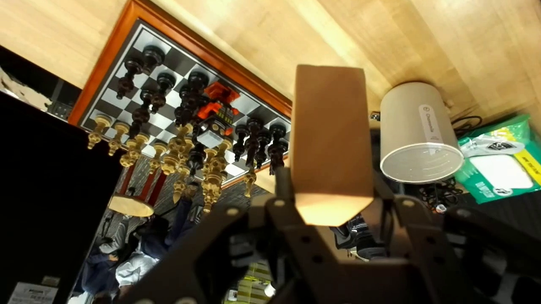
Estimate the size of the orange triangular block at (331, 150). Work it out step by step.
Physical span ≈ 8.7 cm
Opposite edges: (331, 66), (331, 226)
Apparent span = 226 − 66 = 160 px
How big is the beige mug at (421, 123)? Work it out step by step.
Physical span ≈ 14.9 cm
Opposite edges: (421, 82), (422, 183)
Apparent span = √((422 − 421)² + (183 − 82)²) = 101 px
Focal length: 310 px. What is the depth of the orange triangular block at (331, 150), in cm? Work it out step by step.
Distance = focal length × physical span ÷ apparent span = 310 × 8.7 ÷ 160 = 16.9 cm
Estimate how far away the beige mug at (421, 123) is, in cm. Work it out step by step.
Distance = focal length × physical span ÷ apparent span = 310 × 14.9 ÷ 101 = 45.7 cm
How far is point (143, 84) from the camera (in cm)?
49.1
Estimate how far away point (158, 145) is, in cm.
63.5
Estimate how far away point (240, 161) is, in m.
0.68
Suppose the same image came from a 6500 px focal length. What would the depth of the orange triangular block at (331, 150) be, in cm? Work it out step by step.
Distance = focal length × physical span ÷ apparent span = 6500 × 8.7 ÷ 160 = 353.4 cm
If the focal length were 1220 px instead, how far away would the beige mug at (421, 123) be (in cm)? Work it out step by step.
Distance = focal length × physical span ÷ apparent span = 1220 × 14.9 ÷ 101 = 180.0 cm
